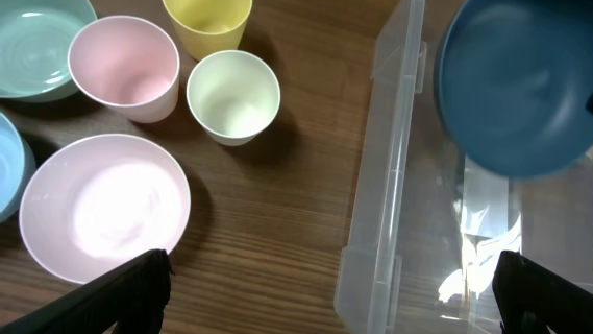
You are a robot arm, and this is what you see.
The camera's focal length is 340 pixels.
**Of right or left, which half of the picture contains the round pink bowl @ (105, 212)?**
left

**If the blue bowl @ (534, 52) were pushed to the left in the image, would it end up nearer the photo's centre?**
yes

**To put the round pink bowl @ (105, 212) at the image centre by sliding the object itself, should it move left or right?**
right

